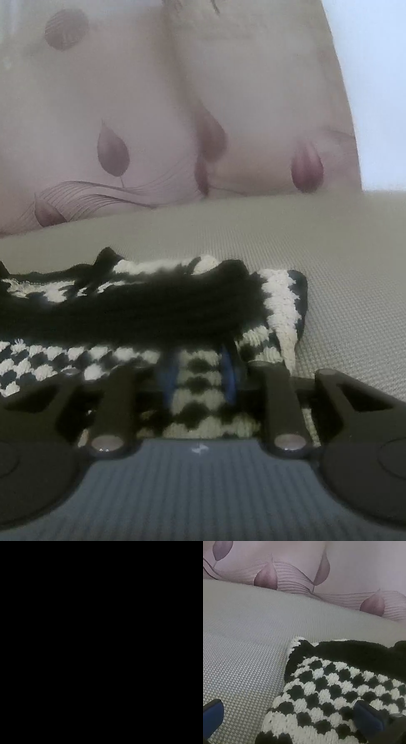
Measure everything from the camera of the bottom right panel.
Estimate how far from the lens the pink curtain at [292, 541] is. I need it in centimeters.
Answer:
around 45.1 centimeters
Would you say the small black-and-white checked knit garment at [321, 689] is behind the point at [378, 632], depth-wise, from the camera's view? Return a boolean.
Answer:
false
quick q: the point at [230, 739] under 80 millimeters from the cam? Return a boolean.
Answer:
false
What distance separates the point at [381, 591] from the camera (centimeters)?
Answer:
around 46.8 centimeters
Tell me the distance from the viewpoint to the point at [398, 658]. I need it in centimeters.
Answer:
around 21.6 centimeters
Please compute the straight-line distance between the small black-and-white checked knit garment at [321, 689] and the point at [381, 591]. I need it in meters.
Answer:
around 0.372 meters
